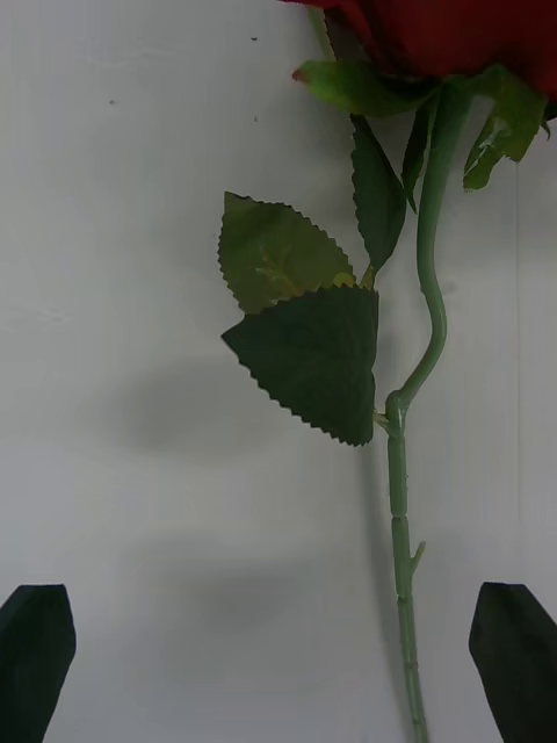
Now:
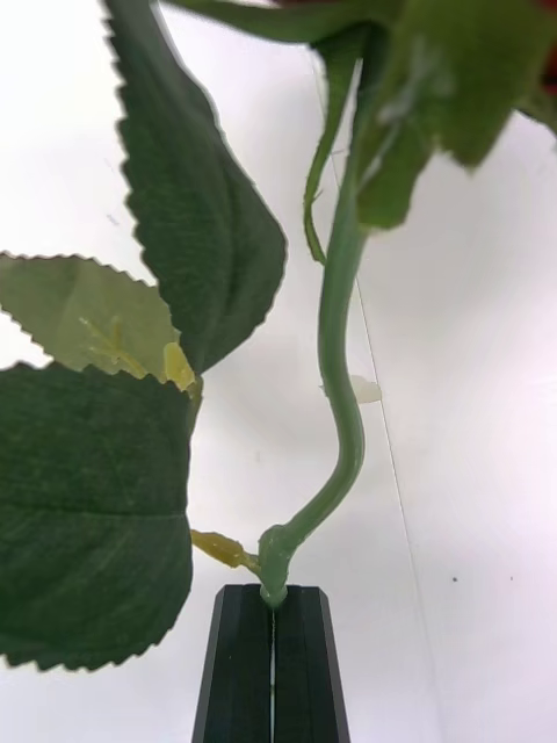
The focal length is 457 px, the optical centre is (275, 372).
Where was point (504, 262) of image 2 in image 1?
out of view
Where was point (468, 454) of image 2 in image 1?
out of view
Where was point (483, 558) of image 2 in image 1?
out of view
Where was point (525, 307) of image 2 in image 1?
out of view
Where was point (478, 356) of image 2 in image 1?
out of view
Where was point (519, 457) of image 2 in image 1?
out of view
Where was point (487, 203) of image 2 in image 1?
out of view
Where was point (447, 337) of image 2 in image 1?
out of view
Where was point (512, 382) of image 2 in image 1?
out of view
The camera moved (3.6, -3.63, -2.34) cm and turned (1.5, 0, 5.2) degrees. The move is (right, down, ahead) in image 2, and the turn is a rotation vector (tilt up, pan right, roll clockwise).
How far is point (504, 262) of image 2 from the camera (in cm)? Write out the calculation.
Same point in image 1: out of view, so can't triangulate
Estimated depth ≈ 16.4 cm
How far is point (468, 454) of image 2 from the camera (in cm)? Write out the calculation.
Same point in image 1: out of view, so can't triangulate
Estimated depth ≈ 18.0 cm
